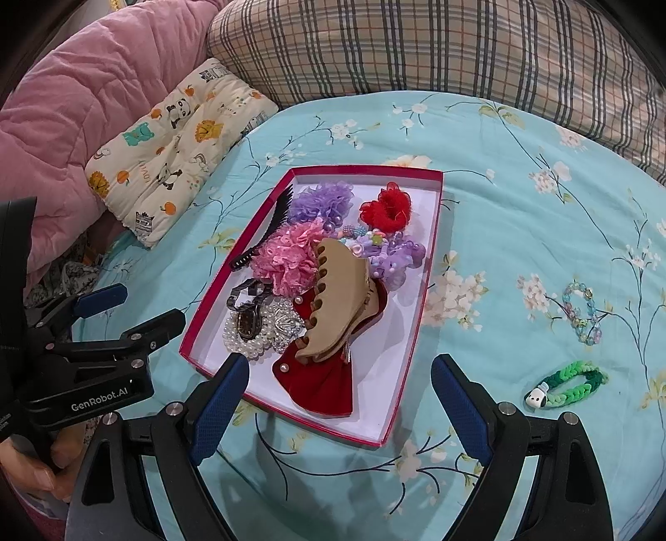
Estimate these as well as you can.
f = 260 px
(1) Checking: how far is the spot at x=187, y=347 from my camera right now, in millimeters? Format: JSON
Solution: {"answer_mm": 226}
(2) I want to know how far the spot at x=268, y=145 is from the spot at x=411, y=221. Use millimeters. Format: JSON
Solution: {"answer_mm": 312}
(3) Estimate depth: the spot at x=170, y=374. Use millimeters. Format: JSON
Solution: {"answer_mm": 232}
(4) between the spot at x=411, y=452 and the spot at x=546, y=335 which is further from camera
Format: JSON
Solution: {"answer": "spot at x=546, y=335"}
